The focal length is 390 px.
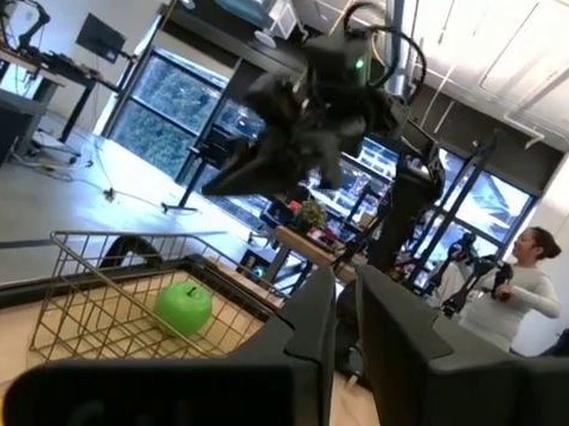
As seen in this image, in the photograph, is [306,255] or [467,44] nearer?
[306,255]

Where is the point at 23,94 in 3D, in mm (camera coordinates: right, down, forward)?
(-2296, -1049, 3519)

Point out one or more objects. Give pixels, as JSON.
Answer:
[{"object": "person", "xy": [515, 295]}]

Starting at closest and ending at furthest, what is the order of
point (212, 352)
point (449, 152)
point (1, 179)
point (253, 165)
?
point (253, 165), point (212, 352), point (1, 179), point (449, 152)

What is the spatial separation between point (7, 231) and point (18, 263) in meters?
0.37

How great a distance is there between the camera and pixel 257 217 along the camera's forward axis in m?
4.75

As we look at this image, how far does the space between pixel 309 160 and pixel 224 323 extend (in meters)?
0.43

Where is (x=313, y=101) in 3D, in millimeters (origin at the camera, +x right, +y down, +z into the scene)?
(31, -118, 404)

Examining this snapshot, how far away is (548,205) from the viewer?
161.38 inches

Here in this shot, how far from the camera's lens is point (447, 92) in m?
4.54

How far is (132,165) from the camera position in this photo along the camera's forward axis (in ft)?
17.47

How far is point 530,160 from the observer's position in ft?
14.38

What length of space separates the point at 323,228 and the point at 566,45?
8.617 ft

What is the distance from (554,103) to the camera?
3686mm

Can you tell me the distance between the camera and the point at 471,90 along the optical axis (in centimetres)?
427.8

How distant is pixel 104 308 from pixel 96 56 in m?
4.45

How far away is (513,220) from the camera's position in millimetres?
4384

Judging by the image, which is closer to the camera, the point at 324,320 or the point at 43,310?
the point at 324,320
